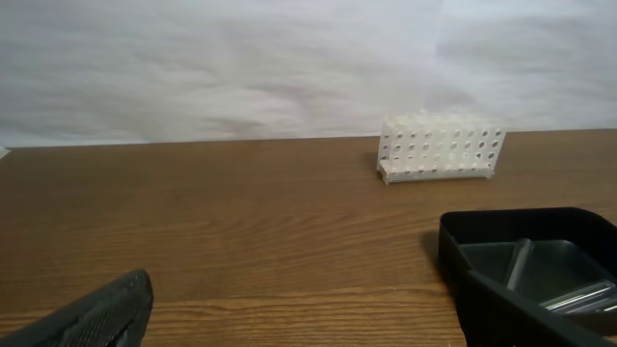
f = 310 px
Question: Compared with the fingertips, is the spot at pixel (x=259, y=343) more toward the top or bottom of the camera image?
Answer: bottom

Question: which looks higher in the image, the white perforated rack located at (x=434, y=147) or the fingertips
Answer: the white perforated rack located at (x=434, y=147)

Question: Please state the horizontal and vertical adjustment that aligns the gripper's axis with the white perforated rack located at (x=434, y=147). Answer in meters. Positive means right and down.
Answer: [0.186, 0.095]

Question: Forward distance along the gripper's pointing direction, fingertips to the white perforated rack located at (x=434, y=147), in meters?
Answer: 0.367

